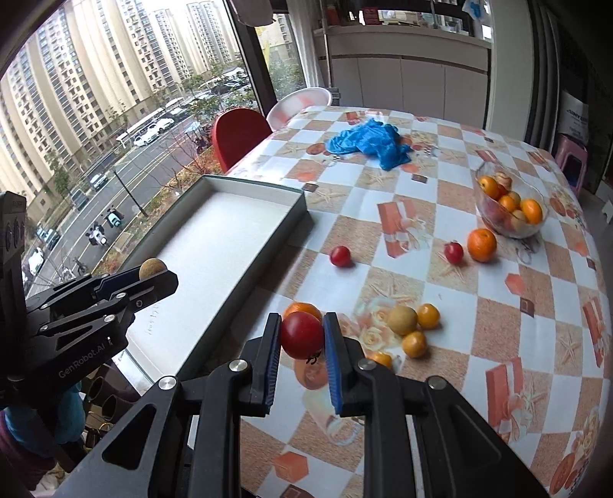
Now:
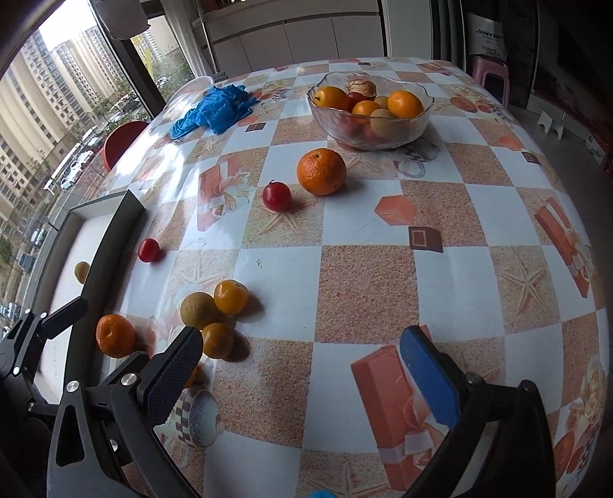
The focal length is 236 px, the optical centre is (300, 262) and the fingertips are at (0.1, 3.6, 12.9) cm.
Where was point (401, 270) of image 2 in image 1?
[514, 322]
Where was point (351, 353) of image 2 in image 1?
[487, 365]
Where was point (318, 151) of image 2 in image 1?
[486, 232]
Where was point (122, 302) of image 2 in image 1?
[296, 290]
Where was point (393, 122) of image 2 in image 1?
[526, 225]
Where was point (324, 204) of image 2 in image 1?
[479, 268]
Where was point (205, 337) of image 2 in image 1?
[412, 341]
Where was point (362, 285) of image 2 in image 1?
[496, 326]
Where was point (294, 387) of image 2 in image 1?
[456, 381]
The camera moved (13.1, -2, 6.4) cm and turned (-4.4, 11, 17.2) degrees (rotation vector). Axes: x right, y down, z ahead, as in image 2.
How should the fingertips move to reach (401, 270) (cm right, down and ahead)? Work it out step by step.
In image 1: (514, 322)
Lens distortion: too large to triangulate
Estimated depth ≈ 14.2 cm
Right of the camera ≈ 6.5 cm
Down from the camera ≈ 0.6 cm
Offset = (right, down, depth) - fingertips = (6.5, 0.6, 14.2) - (0.1, 3.6, 12.9) = (6.4, -3.0, 1.3) cm
If I closed now, would that point be between the fingertips? no
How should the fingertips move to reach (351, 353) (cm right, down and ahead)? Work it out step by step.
In image 1: (487, 365)
Lens distortion: too large to triangulate
Estimated depth ≈ 12.5 cm
Right of the camera ≈ 2.9 cm
Down from the camera ≈ 5.2 cm
Offset = (right, down, depth) - fingertips = (2.9, 5.2, 12.5) - (0.1, 3.6, 12.9) = (2.8, 1.6, -0.4) cm
If I closed now, would that point be between the fingertips? maybe
